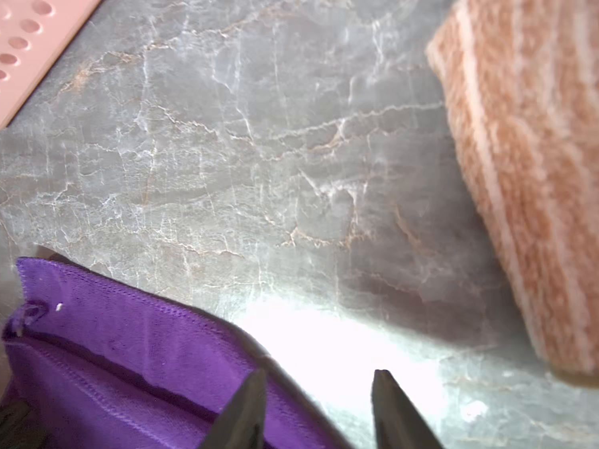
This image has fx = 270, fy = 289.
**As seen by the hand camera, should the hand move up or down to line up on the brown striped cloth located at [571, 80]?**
up

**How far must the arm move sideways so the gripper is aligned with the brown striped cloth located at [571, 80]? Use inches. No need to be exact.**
4 inches right

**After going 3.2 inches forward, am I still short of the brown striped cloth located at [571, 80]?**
no

